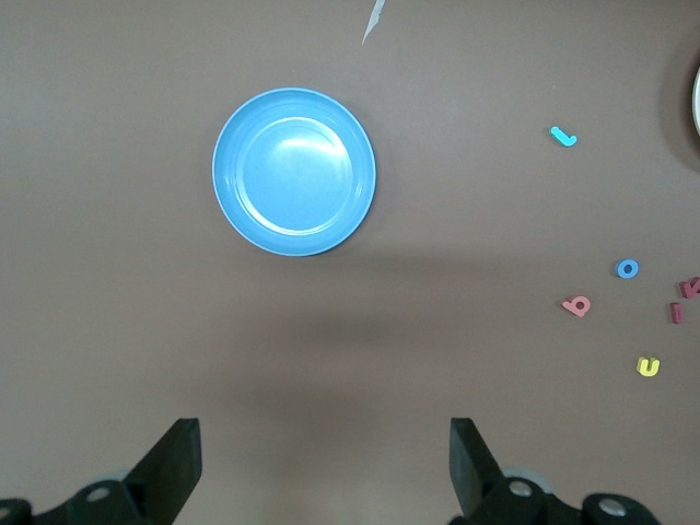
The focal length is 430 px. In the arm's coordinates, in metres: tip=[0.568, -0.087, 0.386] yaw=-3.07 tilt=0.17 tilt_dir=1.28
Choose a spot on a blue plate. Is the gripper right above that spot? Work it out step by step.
Blue plate: pixel (292, 168)
Going straight down, the gripper lands at: (363, 241)
Offset right in the picture ≈ -0.088 m
Offset up in the picture ≈ 0.092 m
Picture right, in the arm's axes = (cos(yaw), sin(yaw)) = (cos(-3.07), sin(-3.07)) = (-0.997, -0.072)
Picture up, in the arm's axes = (-sin(yaw), cos(yaw)) = (0.072, -0.997)
Move = offset right * picture right + offset up * picture up = -0.088 * (-0.997, -0.072) + 0.092 * (0.072, -0.997) = (0.094, -0.085) m
New position = tip + move = (0.568, -0.087) + (0.094, -0.085) = (0.662, -0.172) m
Distance to move = sqrt(0.094^2 + (-0.085)^2) = 0.127 m
Lined up (within 0.02 m)? 0.127 >= 0.02, so no
